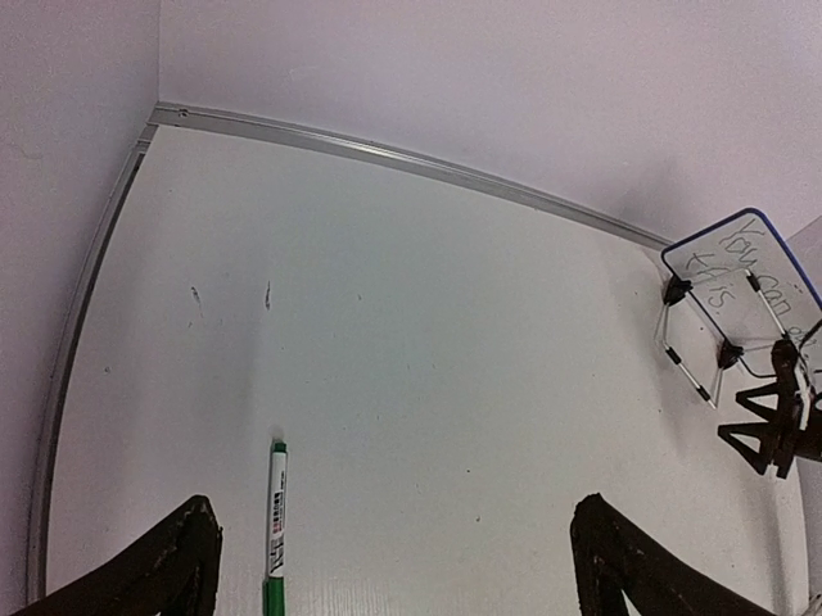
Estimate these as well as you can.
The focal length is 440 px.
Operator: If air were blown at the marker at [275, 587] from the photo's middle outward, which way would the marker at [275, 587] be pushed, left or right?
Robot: left
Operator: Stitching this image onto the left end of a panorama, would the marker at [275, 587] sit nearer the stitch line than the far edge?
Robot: no
